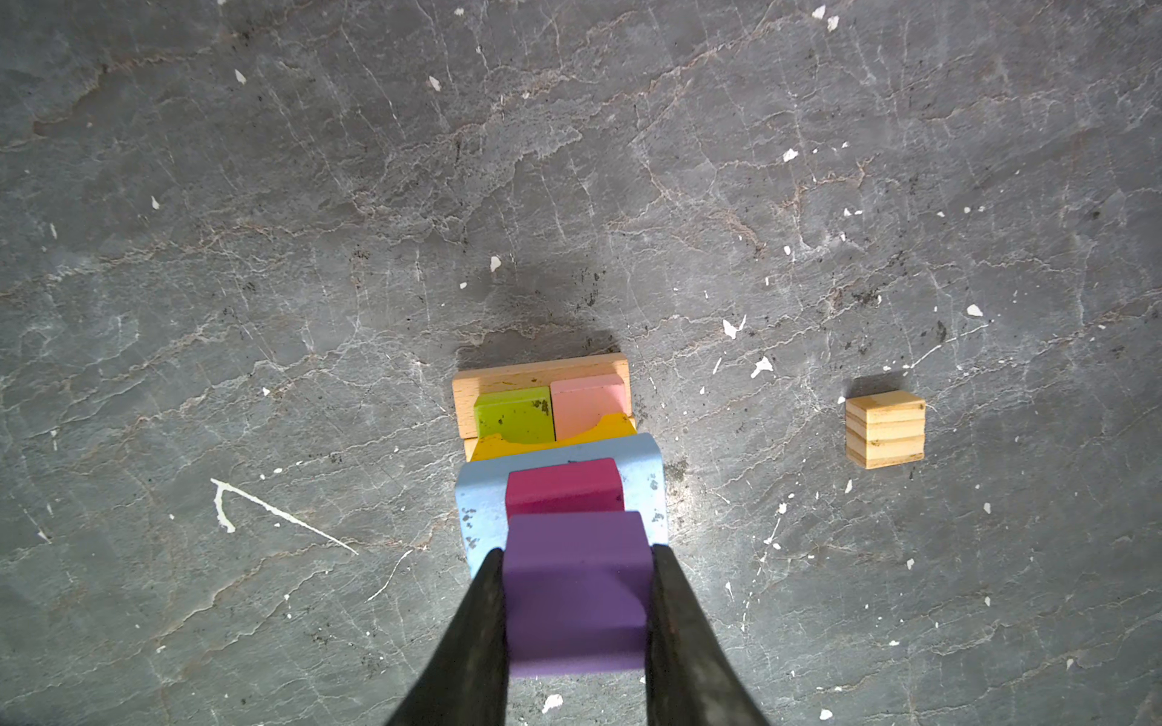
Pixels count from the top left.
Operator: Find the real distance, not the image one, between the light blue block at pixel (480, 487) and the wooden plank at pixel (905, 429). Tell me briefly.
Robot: About 8 inches, straight-line.
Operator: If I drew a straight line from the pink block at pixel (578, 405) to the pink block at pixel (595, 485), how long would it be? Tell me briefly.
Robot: ~2 inches
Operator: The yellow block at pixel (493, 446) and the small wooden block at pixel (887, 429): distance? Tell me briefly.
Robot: Looks like 7 inches.
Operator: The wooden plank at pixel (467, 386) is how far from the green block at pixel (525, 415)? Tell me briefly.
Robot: ~1 inch
